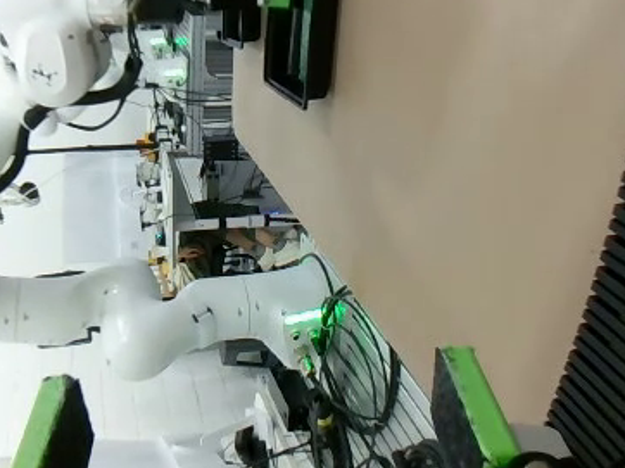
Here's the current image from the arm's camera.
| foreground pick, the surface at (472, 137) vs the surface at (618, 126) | The surface at (618, 126) |
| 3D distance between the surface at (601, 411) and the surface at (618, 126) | 14 cm |
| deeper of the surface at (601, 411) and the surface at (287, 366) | The surface at (287, 366) |
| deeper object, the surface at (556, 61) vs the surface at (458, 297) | The surface at (458, 297) |
